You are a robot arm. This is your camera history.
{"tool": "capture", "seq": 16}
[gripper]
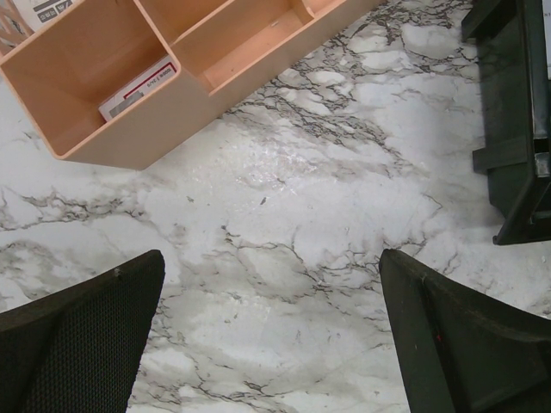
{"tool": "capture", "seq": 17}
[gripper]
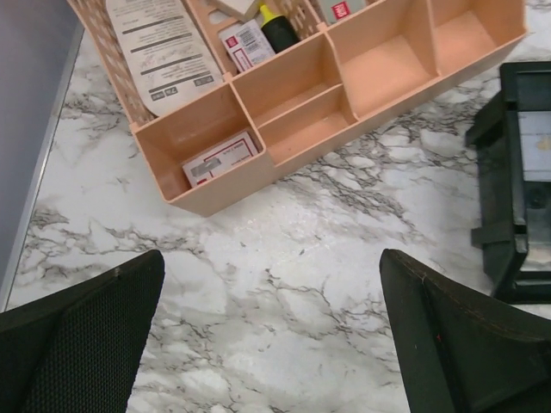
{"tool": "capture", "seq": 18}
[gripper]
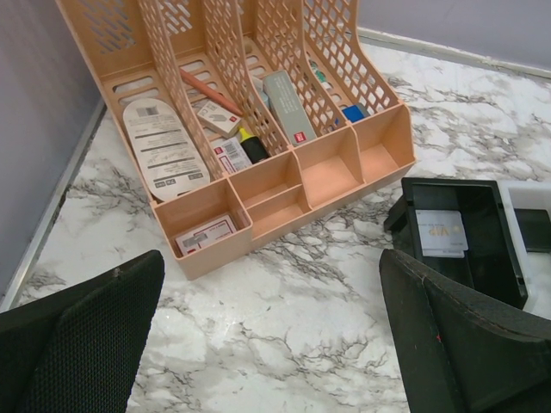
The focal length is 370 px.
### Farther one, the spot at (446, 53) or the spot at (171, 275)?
The spot at (446, 53)

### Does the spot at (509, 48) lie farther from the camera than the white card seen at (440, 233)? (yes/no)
Yes

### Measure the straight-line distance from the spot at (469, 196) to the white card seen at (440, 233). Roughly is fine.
0.06 m

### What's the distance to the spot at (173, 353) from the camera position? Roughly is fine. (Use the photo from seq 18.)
0.41 m

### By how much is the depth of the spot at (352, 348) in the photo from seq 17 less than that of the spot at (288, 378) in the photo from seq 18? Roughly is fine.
0.08 m

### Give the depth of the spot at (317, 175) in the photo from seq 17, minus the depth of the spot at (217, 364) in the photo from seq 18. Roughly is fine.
-0.05 m

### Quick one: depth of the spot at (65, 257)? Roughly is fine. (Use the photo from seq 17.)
0.37 m

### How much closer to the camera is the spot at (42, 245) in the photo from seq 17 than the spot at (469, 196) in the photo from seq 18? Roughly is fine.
0.08 m

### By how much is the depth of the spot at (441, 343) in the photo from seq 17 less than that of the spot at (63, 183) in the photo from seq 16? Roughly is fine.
0.21 m

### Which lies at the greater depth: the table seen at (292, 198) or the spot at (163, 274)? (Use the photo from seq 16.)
The table seen at (292, 198)

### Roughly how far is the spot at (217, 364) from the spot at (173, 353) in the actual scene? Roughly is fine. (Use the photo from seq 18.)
0.05 m

